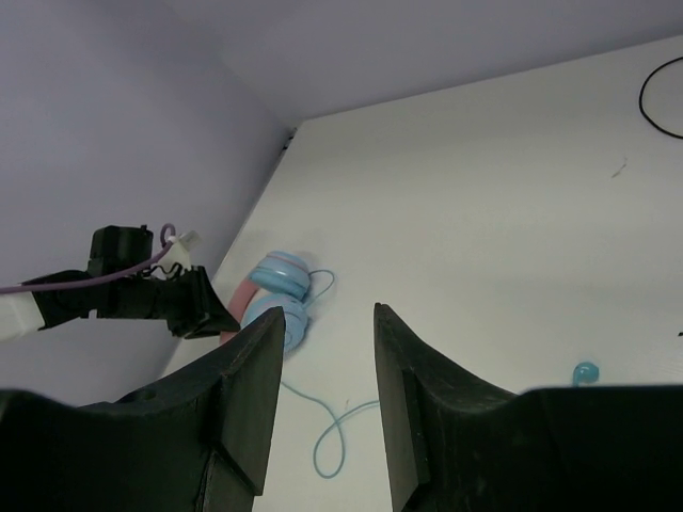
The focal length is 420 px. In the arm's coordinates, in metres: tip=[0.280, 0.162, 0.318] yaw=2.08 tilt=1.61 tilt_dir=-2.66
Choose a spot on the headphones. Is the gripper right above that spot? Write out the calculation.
Headphones: pixel (283, 274)
Going straight down, the gripper lands at: (560, 488)
Gap right in the image ≈ -0.254 m
Gap up in the image ≈ 0.294 m
Image right, in the arm's axes = (cos(yaw), sin(yaw)) = (cos(2.08), sin(2.08)) = (-0.487, 0.873)
Image up, in the arm's axes = (-sin(yaw), cos(yaw)) = (-0.873, -0.487)
Move = gap right × image right + gap up × image up = -0.254 × (-0.487, 0.873) + 0.294 × (-0.873, -0.487) = (-0.133, -0.365) m
Goal = tip + move = (0.280, 0.162) + (-0.133, -0.365) = (0.147, -0.203) m
Distance to move = √((-0.133)² + (-0.365)²) = 0.388 m
Lined up (within 0.02 m)? 0.388 ≥ 0.02, so no
